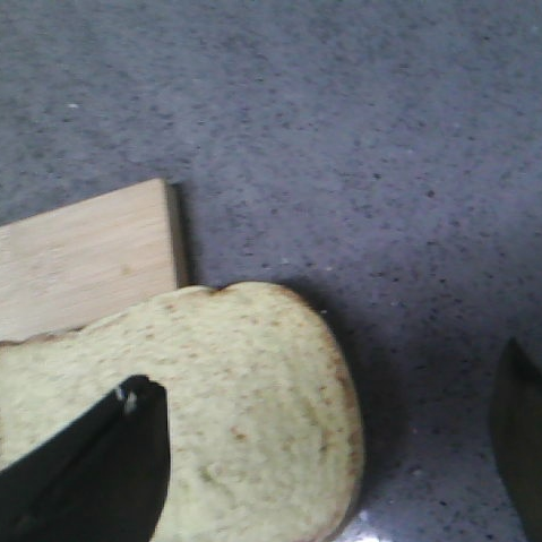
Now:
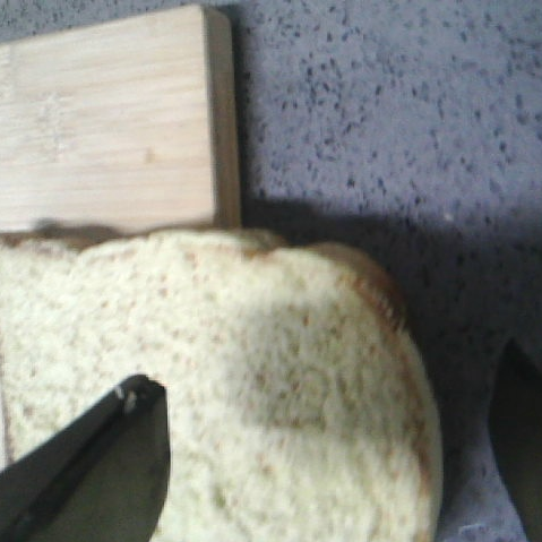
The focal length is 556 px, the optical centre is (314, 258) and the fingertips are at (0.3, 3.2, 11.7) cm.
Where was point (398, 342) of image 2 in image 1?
[315, 317]
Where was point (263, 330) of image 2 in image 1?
[226, 338]
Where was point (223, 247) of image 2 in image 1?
[193, 293]
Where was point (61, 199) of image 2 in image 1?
[50, 317]
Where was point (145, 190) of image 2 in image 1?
[122, 292]
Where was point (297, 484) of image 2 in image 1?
[263, 437]
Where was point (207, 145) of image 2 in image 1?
[169, 253]
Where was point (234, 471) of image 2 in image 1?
[215, 447]
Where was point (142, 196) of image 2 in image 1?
[119, 296]
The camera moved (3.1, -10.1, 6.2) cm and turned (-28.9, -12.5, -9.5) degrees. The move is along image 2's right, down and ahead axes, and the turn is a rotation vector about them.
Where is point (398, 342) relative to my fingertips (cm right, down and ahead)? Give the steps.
Same point in image 1: (315, 317)
Lens distortion: small
Without the rotation = (315, 317) rotated by (28.9, 12.5, 9.5) degrees = (460, 32)
Disparity in y = 32 - 342 = -310 px
Pixels from centre = 32 - 258 = -226 px
Depth = (focal length · move down - pixels from centre · move ahead) / disparity = (556 · (-10.1) - (-226) · 6.2) / (-310) = (-5615.6 - (-1401.2)) / (-310) = -4214.4 / (-310) = 13.6 cm
Right of the camera = (x - centre x) · depth / focal length = (398 - 314) · 13.6 / 556 = 2.1 cm
Down from the camera = (y - centre y) · depth / focal length = (342 - 258) · 13.6 / 556 = 2.1 cm
From the fingertips = (right, down, depth) - fingertips = (2.1, 2.1, 13.6) - (0.3, 3.2, 11.7) = (1.8, -1.1, 1.9) cm
Would closing now pinch that exact spot? no
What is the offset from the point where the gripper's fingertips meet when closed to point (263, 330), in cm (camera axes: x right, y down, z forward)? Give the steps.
Same point in image 1: (226, 338)
Lens distortion: small
Without the rotation = (226, 338) rotated by (28.9, 12.5, 9.5) degrees = (361, 42)
Disparity in y = 42 - 330 = -288 px
Pixels from centre = 42 - 258 = -216 px
Depth = (focal length · move down - pixels from centre · move ahead) / disparity = (556 · (-10.1) - (-216) · 6.2) / (-288) = (-5615.6 - (-1339.2)) / (-288) = -4276.4 / (-288) = 14.8 cm
Right of the camera = (x - centre x) · depth / focal length = (263 - 314) · 14.8 / 556 = -1.4 cm
Down from the camera = (y - centre y) · depth / focal length = (330 - 258) · 14.8 / 556 = 1.9 cm
From the fingertips = (right, down, depth) - fingertips = (-1.4, 1.9, 14.8) - (0.3, 3.2, 11.7) = (-1.7, -1.3, 3.1) cm
Would closing now pinch that exact spot? no
